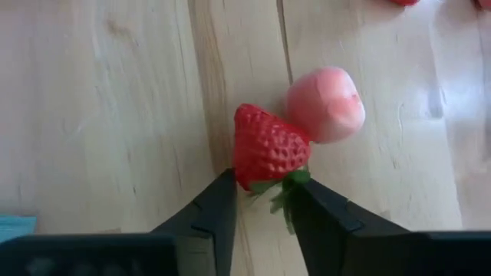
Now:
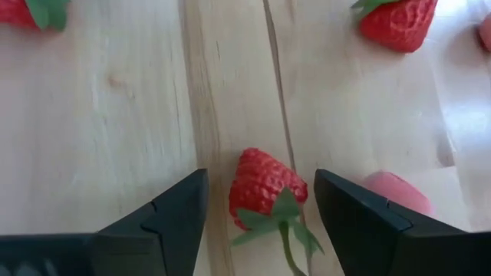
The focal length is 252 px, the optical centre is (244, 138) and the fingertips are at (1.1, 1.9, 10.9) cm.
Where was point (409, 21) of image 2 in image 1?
out of view
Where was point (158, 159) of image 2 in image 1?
[164, 108]
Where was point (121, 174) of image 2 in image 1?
[127, 124]
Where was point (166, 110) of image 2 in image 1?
[171, 58]
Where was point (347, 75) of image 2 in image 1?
[348, 25]
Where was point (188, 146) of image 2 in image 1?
[194, 96]
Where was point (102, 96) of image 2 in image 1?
[103, 44]
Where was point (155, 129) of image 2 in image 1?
[160, 77]
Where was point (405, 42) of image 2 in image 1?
out of view
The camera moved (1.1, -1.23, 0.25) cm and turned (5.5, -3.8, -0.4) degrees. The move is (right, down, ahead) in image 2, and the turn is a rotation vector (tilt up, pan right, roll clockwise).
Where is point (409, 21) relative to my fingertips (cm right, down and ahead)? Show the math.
Same point in image 1: out of view, so can't triangulate
Depth ≈ 11.4 cm
Right of the camera ≈ 7.6 cm
Down from the camera ≈ -5.4 cm
From the fingertips = (right, down, depth) - fingertips = (7.6, -5.4, 11.4) - (1.1, 1.9, 10.9) = (6.5, -7.3, 0.5) cm
Would closing now pinch that exact spot? no
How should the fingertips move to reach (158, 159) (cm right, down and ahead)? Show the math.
Same point in image 1: (164, 108)
Lens distortion: small
Corrected for the turn = (164, 108) rotated by (-5.5, 3.8, 0.4) degrees = (183, 132)
Parallax in y = 132 - 159 = -27 px
Pixels from centre = 132 - 138 = -6 px
Depth = (focal length · move down - pixels from centre · move ahead) / parallax = (252 · (-1.23) - (-6) · 0.25) / (-27) = (-309.96 - (-1.5)) / (-27) = -308.46 / (-27) = 11.4 cm
Right of the camera = (x - centre x) · depth / focal length = (158 - 244) · 11.4 / 252 = -3.9 cm
Down from the camera = (y - centre y) · depth / focal length = (159 - 138) · 11.4 / 252 = 1.0 cm
From the fingertips = (right, down, depth) - fingertips = (-3.9, 1.0, 11.4) - (1.1, 1.9, 10.9) = (-5.0, -0.9, 0.5) cm
Would closing now pinch that exact spot? maybe
